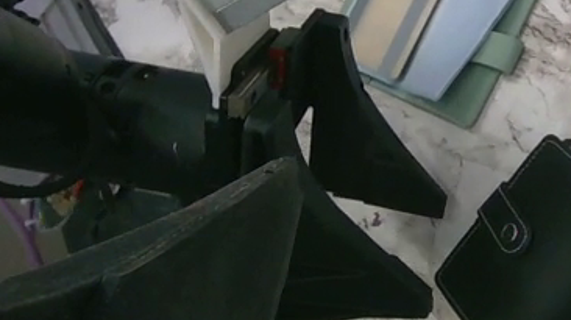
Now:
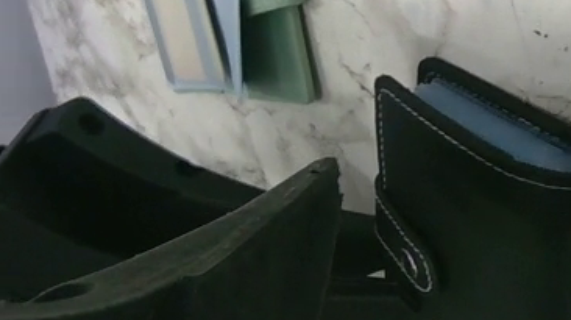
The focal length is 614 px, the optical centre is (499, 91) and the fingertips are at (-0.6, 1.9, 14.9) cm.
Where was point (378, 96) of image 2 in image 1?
[543, 142]
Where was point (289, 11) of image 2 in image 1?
[495, 73]
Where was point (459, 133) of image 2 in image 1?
out of view
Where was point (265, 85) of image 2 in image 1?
[441, 101]
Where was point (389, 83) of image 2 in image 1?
[557, 139]
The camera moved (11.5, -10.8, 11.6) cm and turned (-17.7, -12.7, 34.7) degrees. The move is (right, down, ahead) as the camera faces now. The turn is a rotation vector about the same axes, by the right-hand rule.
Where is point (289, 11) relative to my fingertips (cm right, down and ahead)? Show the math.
Match in image 1: (495, 73)
Lens distortion: small
Without the rotation = (495, 73) rotated by (17.7, 12.7, -34.7) degrees = (559, -152)
Shift in x = 559 - 289 = 270 px
Pixels from centre = 559 - 499 = 60 px
Depth = (focal length × move right - pixels from centre × move ahead) / shift = (614 × 11.5 - 60 × 11.6) / 270 = (7061 - 696) / 270 = 6365 / 270 = 23.6 cm
Right of the camera = (x - centre x) × depth / focal length = (289 - 499) × 23.6 / 614 = -8.1 cm
Down from the camera = (y - centre y) × depth / focal length = (11 - 91) × 23.6 / 614 = -3.1 cm
From the fingertips = (right, down, depth) - fingertips = (-8.1, -3.1, 23.6) - (-0.6, 1.9, 14.9) = (-7.5, -5.0, 8.7) cm
Is that point where the fingertips would close? no
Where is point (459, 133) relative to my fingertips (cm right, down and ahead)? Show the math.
Match in image 1: out of view, so can't triangulate
Depth ≈ 15.9 cm
Right of the camera = (x - centre x) × depth / focal length = (459 - 499) × 15.9 / 614 = -1.0 cm
Down from the camera = (y - centre y) × depth / focal length = (133 - 91) × 15.9 / 614 = 1.1 cm
From the fingertips = (right, down, depth) - fingertips = (-1.0, 1.1, 15.9) - (-0.6, 1.9, 14.9) = (-0.4, -0.8, 1.0) cm
Is that point where the fingertips would close? maybe
